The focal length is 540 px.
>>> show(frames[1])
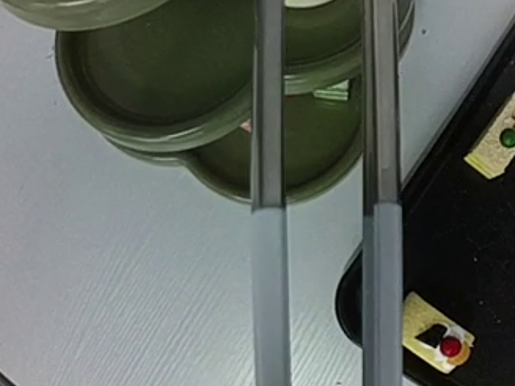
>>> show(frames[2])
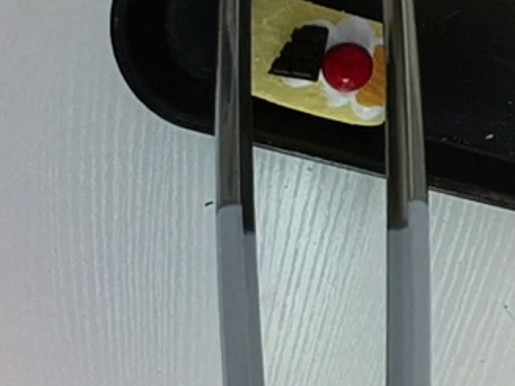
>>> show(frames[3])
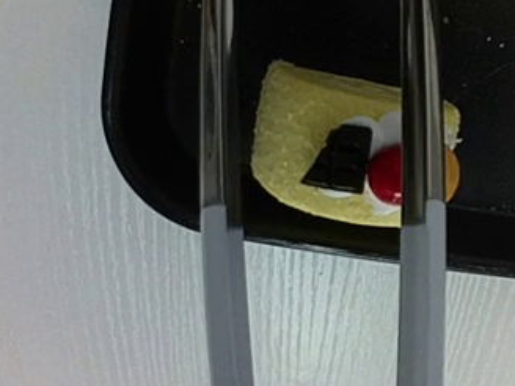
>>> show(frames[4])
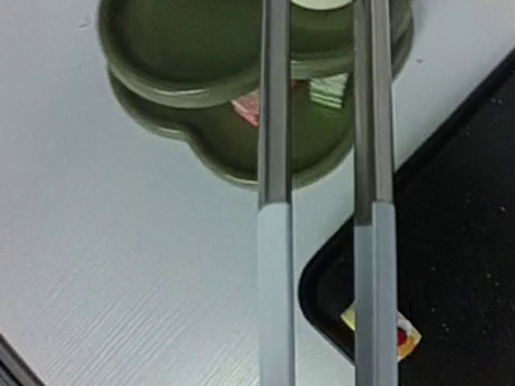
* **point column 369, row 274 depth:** 75 millimetres.
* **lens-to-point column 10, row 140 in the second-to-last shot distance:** 195 millimetres.
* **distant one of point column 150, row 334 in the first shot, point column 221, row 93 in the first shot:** Point column 150, row 334 in the first shot.
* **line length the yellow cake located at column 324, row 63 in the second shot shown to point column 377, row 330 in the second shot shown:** 140 millimetres.
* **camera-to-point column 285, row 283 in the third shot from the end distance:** 238 millimetres.
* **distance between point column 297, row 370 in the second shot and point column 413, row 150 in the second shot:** 198 millimetres.
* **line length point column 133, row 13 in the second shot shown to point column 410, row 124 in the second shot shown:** 141 millimetres.
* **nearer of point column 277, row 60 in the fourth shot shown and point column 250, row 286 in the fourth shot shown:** Point column 277, row 60 in the fourth shot shown.
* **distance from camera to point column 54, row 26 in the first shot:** 177 millimetres.
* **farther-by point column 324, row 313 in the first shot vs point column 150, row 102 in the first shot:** 113 millimetres.
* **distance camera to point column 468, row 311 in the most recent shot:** 424 millimetres.
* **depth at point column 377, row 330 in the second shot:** 241 millimetres.
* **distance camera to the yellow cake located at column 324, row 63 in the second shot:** 151 millimetres.
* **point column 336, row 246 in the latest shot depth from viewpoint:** 429 millimetres.
